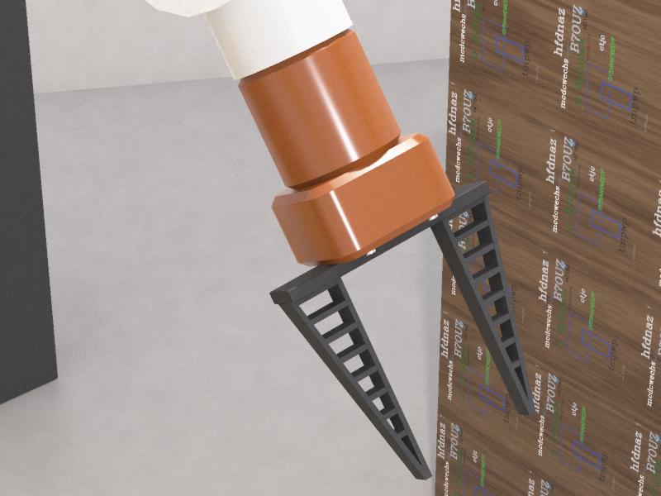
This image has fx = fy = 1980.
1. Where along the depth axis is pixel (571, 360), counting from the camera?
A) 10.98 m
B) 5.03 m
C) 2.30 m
C
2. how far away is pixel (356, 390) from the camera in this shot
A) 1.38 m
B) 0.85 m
B
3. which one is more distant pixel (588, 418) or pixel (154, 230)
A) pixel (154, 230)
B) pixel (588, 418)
A
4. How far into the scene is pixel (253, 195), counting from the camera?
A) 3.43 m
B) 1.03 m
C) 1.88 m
A
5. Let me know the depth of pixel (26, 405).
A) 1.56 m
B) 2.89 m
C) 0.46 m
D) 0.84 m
B
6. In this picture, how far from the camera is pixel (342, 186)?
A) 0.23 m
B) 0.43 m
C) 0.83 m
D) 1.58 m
C
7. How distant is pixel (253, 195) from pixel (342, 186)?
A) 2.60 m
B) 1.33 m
A
